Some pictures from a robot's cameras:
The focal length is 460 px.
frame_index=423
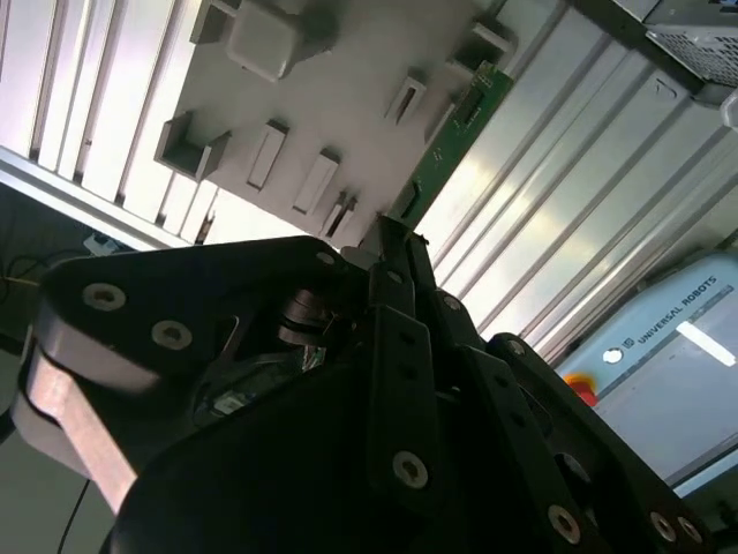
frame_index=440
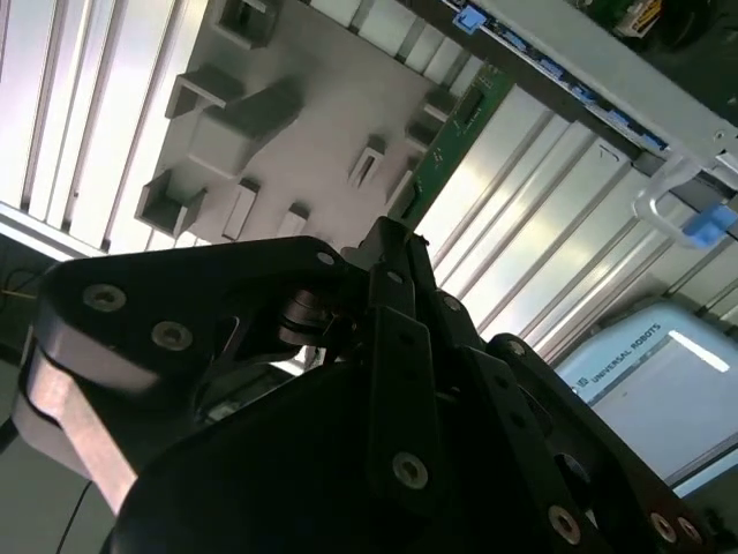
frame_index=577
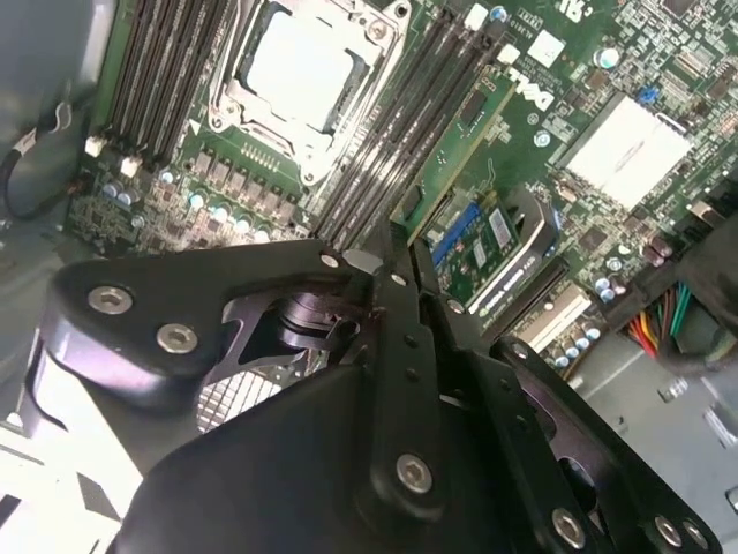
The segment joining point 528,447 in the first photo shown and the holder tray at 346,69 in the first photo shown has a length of 13 in.
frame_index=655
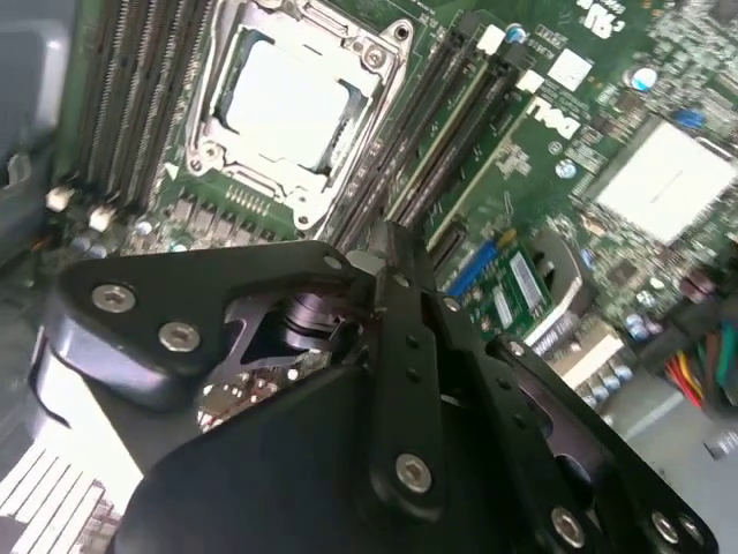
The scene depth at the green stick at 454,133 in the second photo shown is 7 in.
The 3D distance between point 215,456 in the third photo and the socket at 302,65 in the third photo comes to 8 in.
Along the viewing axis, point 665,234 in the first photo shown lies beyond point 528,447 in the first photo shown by 12 in.
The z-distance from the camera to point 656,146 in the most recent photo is 7 in.
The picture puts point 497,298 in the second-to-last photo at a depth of 8 in.
